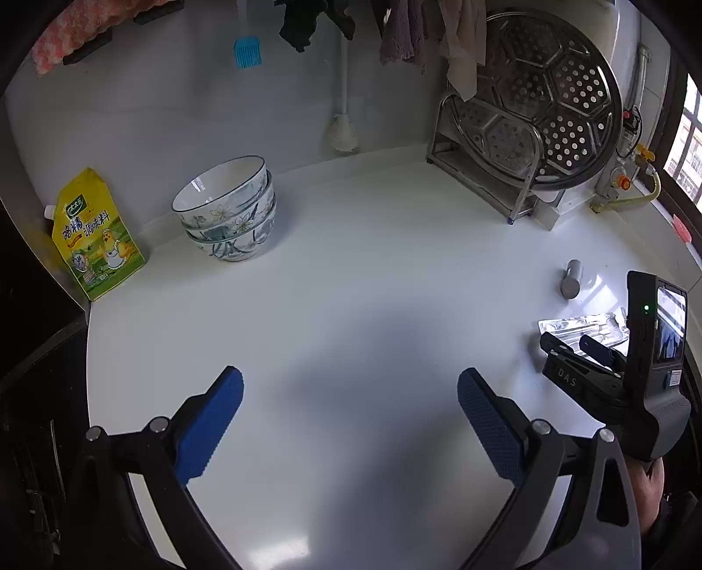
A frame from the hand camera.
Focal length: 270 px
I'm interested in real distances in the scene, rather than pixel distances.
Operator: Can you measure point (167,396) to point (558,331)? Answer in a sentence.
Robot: A string stretched from point (167,396) to point (558,331) would measure 17.7 inches.
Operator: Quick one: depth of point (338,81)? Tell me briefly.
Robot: From the lens, point (338,81) is about 11.7 inches away.
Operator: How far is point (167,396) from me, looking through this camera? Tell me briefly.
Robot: The camera sees point (167,396) at a depth of 8.4 inches.
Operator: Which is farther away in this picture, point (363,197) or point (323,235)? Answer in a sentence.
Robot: Comparing how far point (363,197) and point (323,235) are from the camera, the farther is point (363,197).
